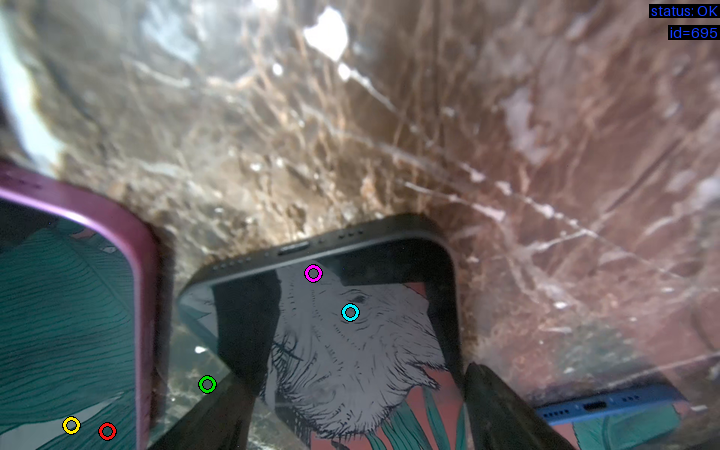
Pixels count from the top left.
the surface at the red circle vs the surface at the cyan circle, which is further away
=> The surface at the red circle.
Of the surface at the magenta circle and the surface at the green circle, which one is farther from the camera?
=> The surface at the green circle.
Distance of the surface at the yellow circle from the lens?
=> 10.0cm.
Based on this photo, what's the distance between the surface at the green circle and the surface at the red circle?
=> 5.0cm.
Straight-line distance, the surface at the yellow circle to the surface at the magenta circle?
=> 12.7cm.
